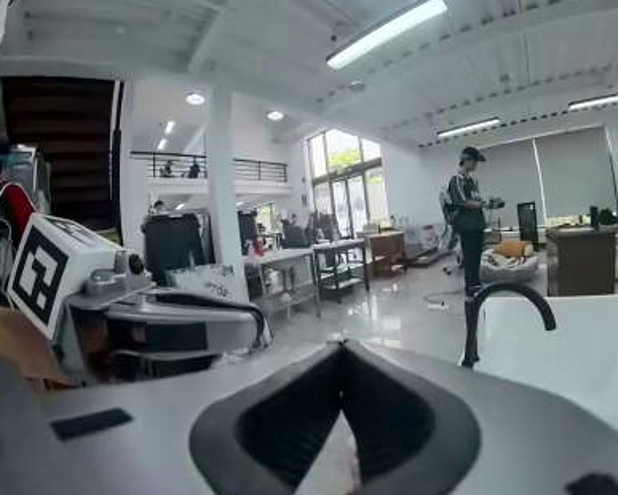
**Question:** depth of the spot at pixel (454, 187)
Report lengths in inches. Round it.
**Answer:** about 97 in

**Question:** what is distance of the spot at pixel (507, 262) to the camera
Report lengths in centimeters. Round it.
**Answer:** about 289 cm

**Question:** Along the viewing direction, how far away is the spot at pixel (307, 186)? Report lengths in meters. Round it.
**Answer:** about 5.62 m

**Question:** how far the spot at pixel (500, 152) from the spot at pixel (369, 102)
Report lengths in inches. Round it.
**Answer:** about 136 in

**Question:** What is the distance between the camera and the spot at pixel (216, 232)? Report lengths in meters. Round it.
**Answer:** about 2.55 m

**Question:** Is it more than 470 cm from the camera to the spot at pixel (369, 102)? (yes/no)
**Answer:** no

